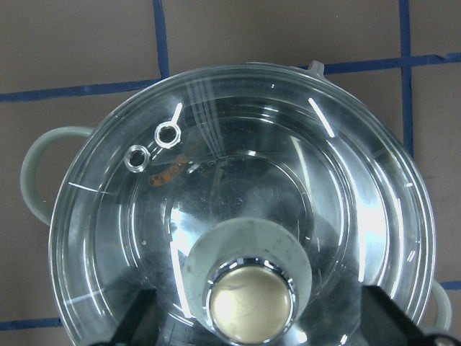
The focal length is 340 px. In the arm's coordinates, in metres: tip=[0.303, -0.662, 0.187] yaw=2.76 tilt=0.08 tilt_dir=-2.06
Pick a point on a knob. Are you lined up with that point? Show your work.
Knob: at (249, 298)
Going straight down, the gripper lands at: (256, 293)
Error right in the image ≈ -0.004 m
Error up in the image ≈ 0.002 m
Image right, in the arm's axes = (cos(yaw), sin(yaw)) = (cos(2.76), sin(2.76)) = (-0.928, 0.372)
Image up, in the arm's axes = (-sin(yaw), cos(yaw)) = (-0.372, -0.928)
Move = error right × image right + error up × image up = -0.004 × (-0.928, 0.372) + 0.002 × (-0.372, -0.928) = (0.003, -0.003) m
Target = tip + move = (0.303, -0.662) + (0.003, -0.003) = (0.306, -0.665) m
Distance to move = √(0.003² + (-0.003)²) = 0.004 m
Lined up (within 0.02 m)? 0.004 < 0.02, so yes
